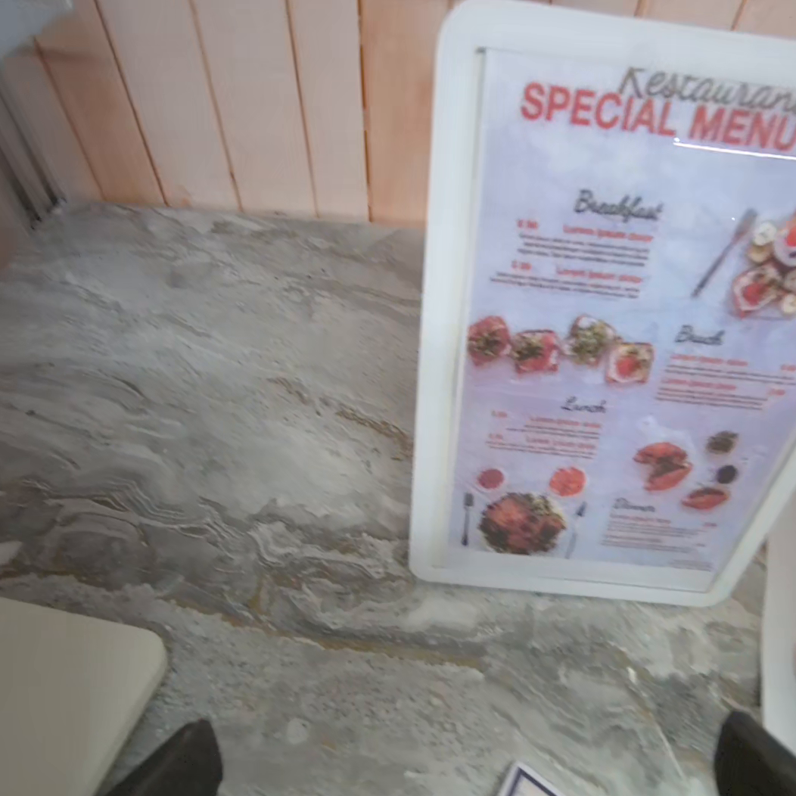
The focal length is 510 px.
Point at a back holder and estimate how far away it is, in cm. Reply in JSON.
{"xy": [679, 314], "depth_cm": 17.6}
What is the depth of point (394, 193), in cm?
44.2
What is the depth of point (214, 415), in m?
0.309
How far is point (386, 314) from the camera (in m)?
0.373
